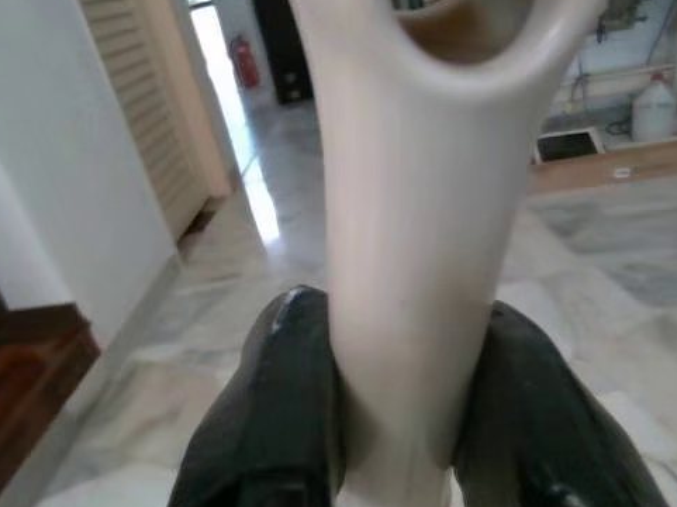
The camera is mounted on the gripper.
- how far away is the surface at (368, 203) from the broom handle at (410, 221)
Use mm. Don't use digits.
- Five millimetres.
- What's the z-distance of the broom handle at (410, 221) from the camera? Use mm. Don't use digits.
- Sixty millimetres.
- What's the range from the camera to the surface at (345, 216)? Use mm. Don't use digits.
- Sixty-four millimetres.
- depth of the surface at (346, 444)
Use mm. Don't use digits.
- Seventy-nine millimetres.
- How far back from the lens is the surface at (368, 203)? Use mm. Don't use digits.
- Sixty-two millimetres.
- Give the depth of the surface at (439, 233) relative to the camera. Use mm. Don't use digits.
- Sixty-one millimetres.
